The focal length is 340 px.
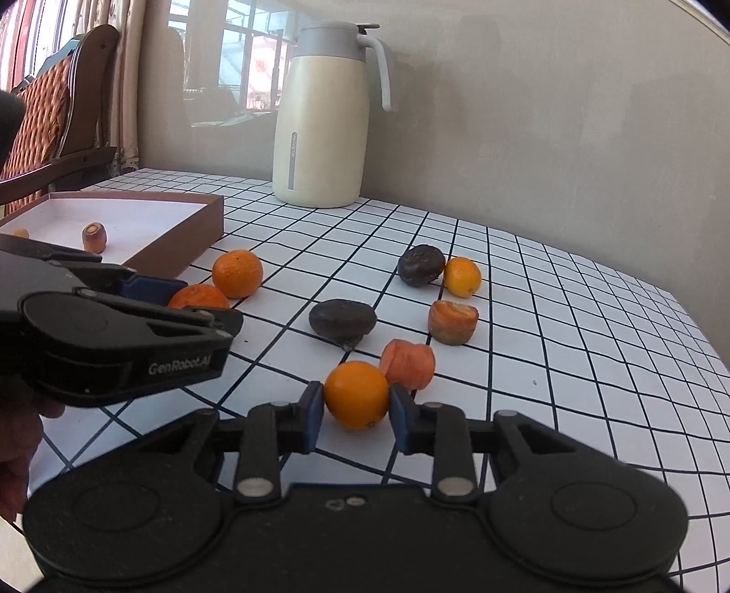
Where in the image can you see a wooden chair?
(55, 119)

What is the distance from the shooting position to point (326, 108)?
38.6 cm

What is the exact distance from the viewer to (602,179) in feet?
1.334

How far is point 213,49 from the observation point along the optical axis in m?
0.503

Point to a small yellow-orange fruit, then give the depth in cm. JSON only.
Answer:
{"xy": [357, 395], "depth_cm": 13.5}

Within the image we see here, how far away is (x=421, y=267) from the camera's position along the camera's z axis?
28.2 centimetres

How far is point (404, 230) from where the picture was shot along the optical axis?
424mm

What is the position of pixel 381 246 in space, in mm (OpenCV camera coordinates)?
(29, -69, 371)

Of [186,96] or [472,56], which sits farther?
[186,96]

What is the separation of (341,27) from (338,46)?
30mm

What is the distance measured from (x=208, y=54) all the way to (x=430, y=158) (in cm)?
51.7

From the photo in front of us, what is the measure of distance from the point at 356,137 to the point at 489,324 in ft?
1.027

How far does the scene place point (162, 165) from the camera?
679 millimetres

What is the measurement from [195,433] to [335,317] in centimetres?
14.5

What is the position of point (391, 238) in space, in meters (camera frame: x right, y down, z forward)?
(0.042, -0.083, 0.395)

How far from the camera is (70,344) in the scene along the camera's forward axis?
0.215 ft

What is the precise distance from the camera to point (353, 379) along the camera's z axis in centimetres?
13.9

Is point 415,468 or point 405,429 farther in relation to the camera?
point 415,468
